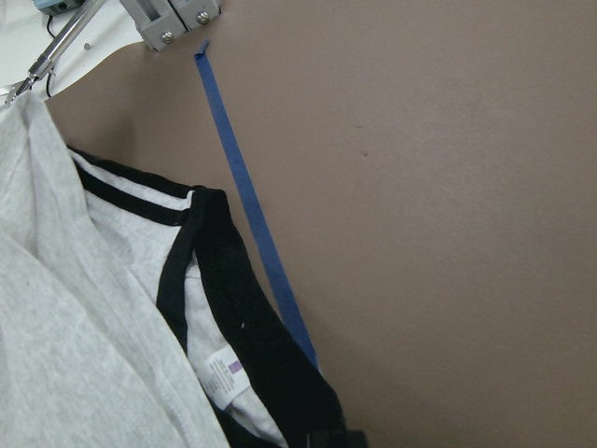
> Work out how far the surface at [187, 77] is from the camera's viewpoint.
33.3 centimetres
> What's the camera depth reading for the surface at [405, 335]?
19.7 centimetres
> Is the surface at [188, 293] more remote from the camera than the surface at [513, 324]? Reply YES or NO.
YES
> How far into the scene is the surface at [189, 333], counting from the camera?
21.4 centimetres
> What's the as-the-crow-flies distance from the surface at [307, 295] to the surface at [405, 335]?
5.2 centimetres
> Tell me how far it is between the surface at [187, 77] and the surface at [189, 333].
20.8 centimetres
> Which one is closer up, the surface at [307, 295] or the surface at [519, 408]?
The surface at [519, 408]
